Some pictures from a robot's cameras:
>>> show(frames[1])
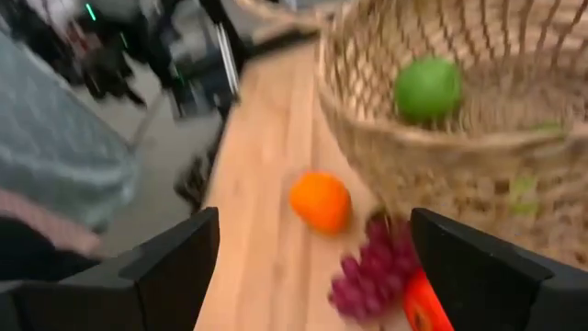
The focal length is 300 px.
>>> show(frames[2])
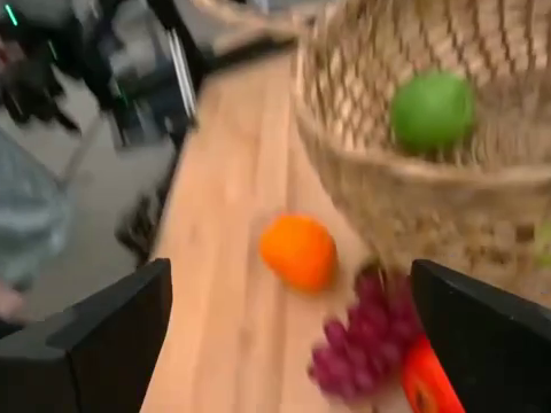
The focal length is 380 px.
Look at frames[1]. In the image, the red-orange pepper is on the right.
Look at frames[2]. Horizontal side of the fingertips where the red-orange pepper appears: right
